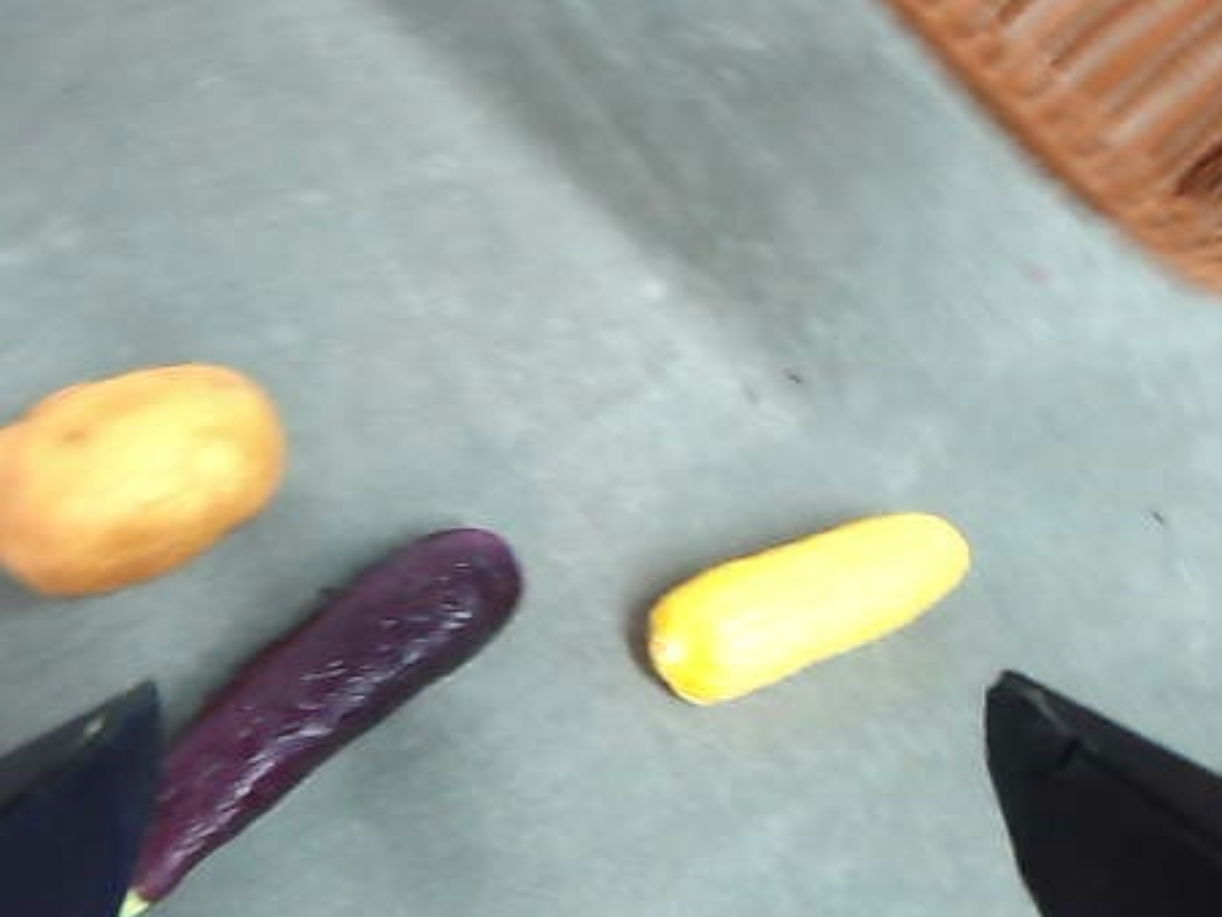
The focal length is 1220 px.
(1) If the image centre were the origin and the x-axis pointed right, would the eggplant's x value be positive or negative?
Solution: Negative.
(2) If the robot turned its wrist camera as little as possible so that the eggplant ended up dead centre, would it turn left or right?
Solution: Left.
